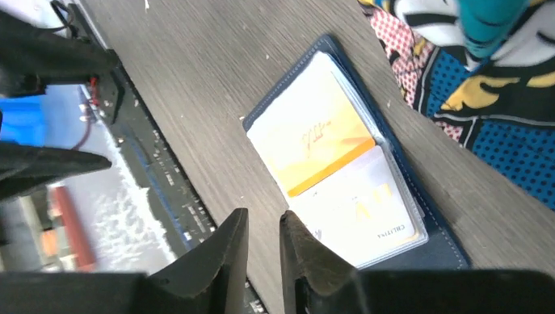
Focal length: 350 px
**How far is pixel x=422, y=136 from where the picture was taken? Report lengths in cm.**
19.2 cm

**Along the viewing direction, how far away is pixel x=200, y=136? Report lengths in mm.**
348 mm

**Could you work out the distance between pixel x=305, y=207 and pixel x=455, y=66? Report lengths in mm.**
133 mm

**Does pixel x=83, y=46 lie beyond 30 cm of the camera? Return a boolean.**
False

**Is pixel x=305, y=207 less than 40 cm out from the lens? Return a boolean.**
True

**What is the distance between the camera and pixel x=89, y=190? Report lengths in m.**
0.645 m

